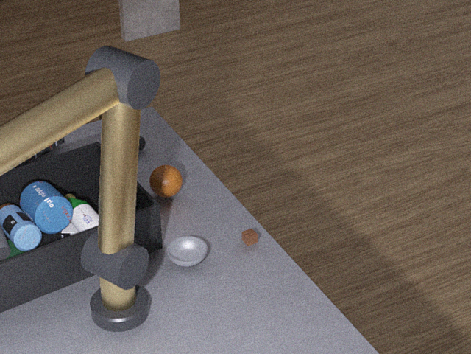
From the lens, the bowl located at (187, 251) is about 1.95 metres away.
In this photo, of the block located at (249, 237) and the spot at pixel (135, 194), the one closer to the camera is the spot at pixel (135, 194).
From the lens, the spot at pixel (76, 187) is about 2.13 metres away.
